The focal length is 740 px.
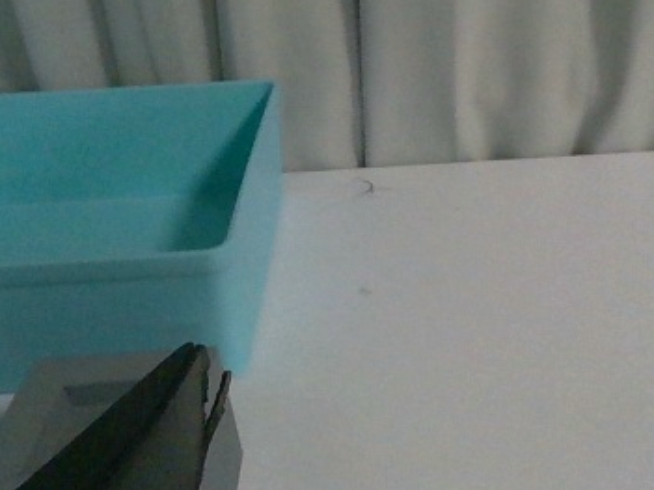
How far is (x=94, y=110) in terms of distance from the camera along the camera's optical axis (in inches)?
24.40

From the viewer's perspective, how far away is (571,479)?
389 mm

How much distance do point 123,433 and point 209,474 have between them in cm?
29.9

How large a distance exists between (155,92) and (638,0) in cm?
39.6

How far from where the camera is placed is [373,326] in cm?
50.2

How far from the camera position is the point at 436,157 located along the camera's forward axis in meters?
0.67

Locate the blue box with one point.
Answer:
[28,285]

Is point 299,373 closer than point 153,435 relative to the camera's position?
No

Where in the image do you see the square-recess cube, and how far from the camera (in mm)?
(73, 388), 374 mm

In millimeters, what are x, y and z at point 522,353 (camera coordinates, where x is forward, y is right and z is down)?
(467, 125, 68)

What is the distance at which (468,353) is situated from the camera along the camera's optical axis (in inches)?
18.61

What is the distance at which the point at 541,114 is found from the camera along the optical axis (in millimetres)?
634

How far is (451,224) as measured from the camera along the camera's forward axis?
1.930 feet

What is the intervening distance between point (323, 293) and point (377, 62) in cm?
20.1

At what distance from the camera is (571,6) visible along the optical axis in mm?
577

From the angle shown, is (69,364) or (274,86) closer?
(69,364)

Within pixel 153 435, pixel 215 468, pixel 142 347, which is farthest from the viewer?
pixel 142 347

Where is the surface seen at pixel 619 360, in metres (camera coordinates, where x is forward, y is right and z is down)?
(0.451, 0.182, 0.072)

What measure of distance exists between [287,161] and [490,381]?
30.3 cm
